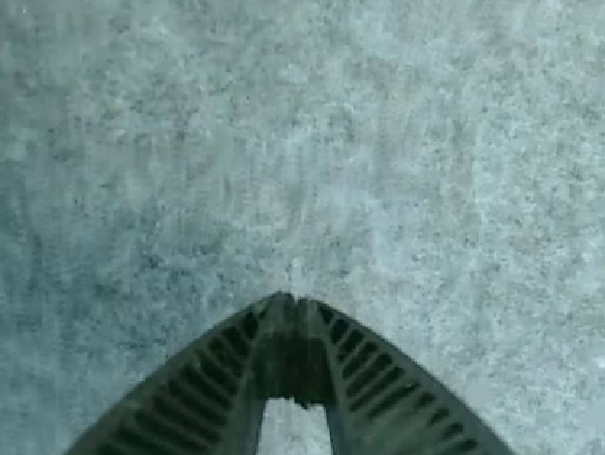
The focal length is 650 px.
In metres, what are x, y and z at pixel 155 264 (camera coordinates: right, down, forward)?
(-0.034, 0.008, 0.155)

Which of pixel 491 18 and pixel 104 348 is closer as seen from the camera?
pixel 104 348

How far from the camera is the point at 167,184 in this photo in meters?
0.158

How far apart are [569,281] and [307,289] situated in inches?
2.57

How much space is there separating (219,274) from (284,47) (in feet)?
0.198

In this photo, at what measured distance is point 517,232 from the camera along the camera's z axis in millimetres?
161

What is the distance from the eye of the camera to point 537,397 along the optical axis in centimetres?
15.4

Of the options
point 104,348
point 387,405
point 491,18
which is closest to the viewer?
point 387,405

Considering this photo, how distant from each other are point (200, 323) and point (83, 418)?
0.102 feet

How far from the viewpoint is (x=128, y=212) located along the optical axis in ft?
0.513

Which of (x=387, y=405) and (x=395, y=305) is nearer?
(x=387, y=405)

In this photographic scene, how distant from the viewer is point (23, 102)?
16.0cm

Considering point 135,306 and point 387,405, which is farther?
point 135,306

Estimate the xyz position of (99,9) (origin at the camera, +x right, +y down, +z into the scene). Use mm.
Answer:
(-51, -55, 166)

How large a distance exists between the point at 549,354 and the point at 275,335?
0.078 metres

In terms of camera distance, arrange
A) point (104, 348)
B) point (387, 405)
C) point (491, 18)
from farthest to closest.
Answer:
1. point (491, 18)
2. point (104, 348)
3. point (387, 405)

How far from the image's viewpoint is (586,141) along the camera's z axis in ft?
0.546

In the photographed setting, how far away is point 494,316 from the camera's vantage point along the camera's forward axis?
157mm

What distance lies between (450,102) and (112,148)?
85mm

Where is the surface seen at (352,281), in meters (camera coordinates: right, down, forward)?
(0.012, 0.013, 0.157)

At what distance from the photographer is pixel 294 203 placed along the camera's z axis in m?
0.159

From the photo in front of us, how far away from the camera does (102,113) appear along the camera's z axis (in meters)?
0.161
